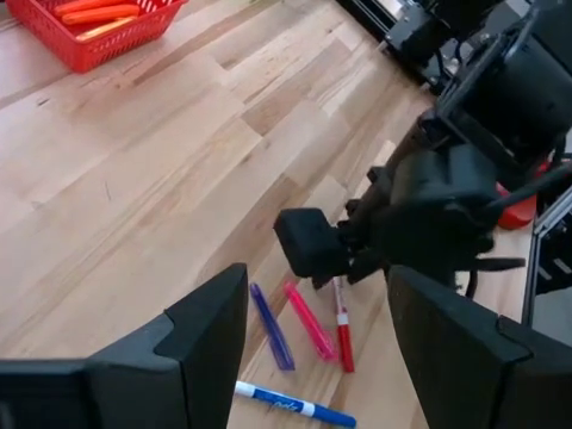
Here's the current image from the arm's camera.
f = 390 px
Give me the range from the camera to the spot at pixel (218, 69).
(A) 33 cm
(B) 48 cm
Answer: (B) 48 cm
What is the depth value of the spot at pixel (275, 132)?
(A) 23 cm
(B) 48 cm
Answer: (B) 48 cm
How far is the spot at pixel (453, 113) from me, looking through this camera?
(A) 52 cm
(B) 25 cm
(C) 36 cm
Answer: (B) 25 cm
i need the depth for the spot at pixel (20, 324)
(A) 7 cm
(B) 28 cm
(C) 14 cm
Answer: (B) 28 cm
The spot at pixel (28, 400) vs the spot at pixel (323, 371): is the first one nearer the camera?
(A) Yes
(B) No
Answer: (A) Yes
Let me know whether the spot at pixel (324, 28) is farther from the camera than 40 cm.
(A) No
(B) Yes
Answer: (B) Yes
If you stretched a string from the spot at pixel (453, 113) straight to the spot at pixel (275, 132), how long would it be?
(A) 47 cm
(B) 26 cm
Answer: (B) 26 cm
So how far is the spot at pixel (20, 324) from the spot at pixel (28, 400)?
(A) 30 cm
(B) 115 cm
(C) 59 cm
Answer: (A) 30 cm
